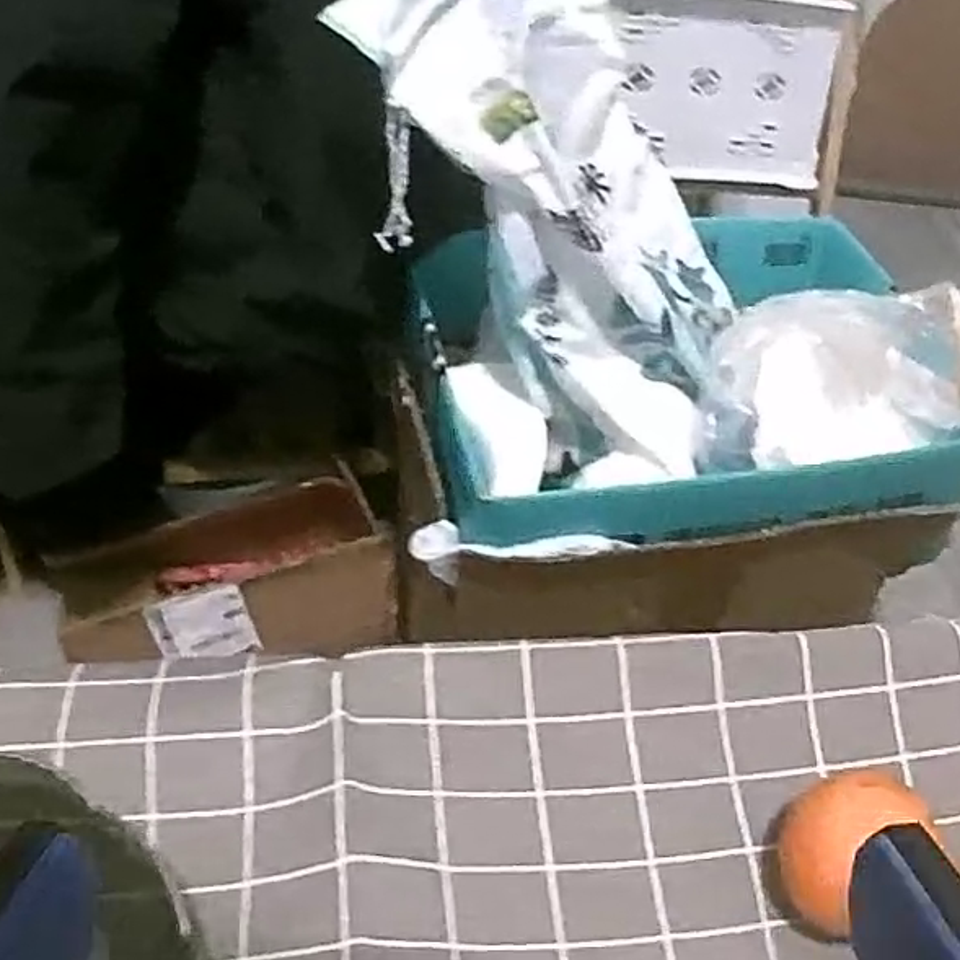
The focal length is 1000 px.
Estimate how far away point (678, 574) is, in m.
0.60
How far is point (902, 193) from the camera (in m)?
1.65
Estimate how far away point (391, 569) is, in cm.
80.0
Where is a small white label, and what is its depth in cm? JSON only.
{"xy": [198, 623], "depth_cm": 75.2}
